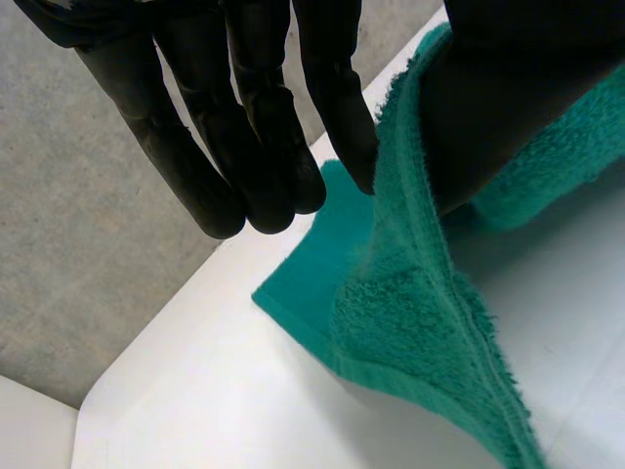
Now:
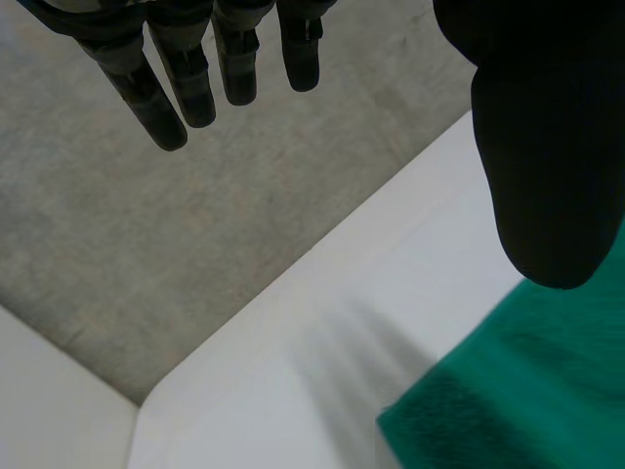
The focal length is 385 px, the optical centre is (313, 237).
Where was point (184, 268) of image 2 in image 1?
[105, 268]
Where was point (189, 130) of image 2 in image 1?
[92, 134]
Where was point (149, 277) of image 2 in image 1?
[70, 282]
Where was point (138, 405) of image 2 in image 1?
[76, 409]
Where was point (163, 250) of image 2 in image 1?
[81, 254]
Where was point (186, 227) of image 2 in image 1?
[101, 228]
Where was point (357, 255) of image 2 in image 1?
[268, 235]
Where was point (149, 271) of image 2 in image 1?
[69, 275]
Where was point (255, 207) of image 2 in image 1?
[169, 202]
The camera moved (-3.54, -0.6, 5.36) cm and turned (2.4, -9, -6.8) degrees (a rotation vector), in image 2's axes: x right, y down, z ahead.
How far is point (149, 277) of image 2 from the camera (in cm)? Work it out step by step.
Match in image 1: (70, 282)
Lens distortion: small
Without the rotation = (70, 282) rotated by (-2.4, 9, 6.8) degrees = (143, 271)
Shift in x = 143 - 149 = -6 px, too small to triangulate
Depth by eye ~ 55.3 cm
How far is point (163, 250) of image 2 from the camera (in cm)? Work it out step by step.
Match in image 1: (81, 254)
Lens distortion: small
Without the rotation = (81, 254) rotated by (-2.4, 9, 6.8) degrees = (155, 246)
Shift in x = 155 - 163 = -8 px, too small to triangulate
Depth by eye ~ 54.9 cm
